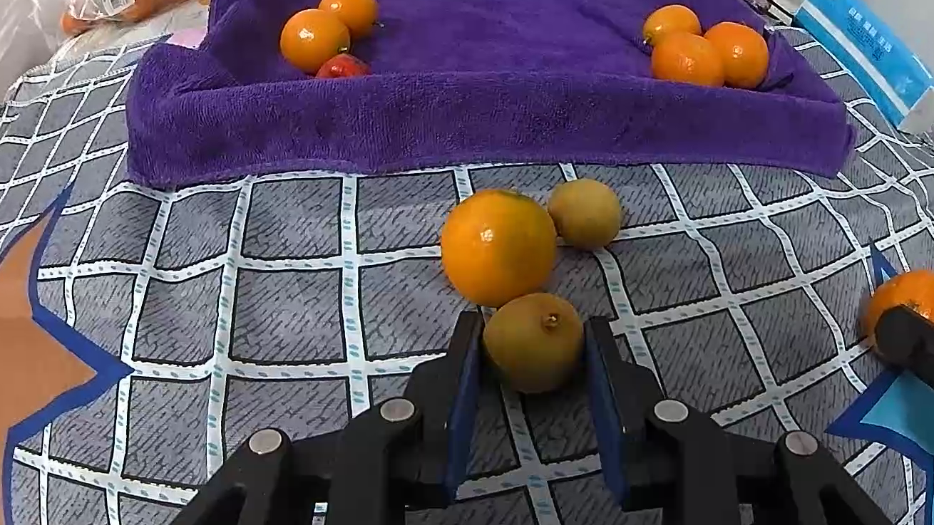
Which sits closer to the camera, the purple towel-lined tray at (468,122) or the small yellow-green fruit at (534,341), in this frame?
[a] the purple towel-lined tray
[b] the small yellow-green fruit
[b] the small yellow-green fruit
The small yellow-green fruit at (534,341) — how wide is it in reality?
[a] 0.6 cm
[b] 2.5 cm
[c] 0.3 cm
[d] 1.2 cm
[b] 2.5 cm
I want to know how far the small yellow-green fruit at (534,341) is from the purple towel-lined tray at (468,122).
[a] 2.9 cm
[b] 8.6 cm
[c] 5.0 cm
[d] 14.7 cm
[b] 8.6 cm
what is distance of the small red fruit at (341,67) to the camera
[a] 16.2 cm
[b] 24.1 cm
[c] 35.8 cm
[a] 16.2 cm
